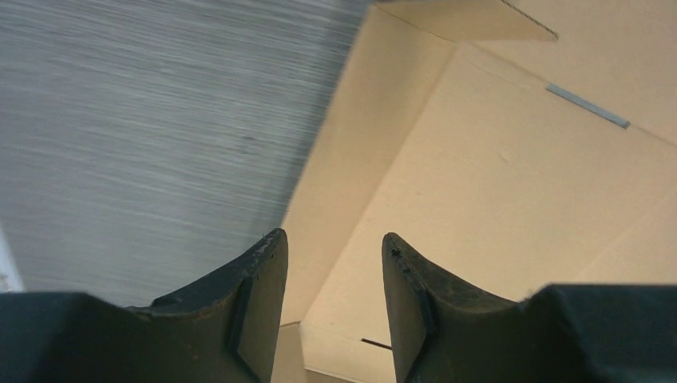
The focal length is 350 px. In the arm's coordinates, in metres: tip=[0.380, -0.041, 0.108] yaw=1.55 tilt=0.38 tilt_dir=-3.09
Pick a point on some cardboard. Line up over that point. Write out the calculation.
Cardboard: pixel (461, 161)
Where the gripper would land: (338, 156)
Error right in the picture ≈ 0.081 m
Error up in the picture ≈ -0.002 m
Picture right, in the arm's axes = (cos(yaw), sin(yaw)) = (cos(1.55), sin(1.55)) = (0.021, 1.000)
Picture up, in the arm's axes = (-sin(yaw), cos(yaw)) = (-1.000, 0.021)
Move = error right × picture right + error up × picture up = 0.081 × (0.021, 1.000) + (-0.002) × (-1.000, 0.021) = (0.004, 0.081) m
Target = tip + move = (0.380, -0.041) + (0.004, 0.081) = (0.384, 0.040) m
Distance to move = √(0.004² + 0.081²) = 0.081 m
Lined up to begin with (within 0.02 m)? 0.081 ≥ 0.02, so no
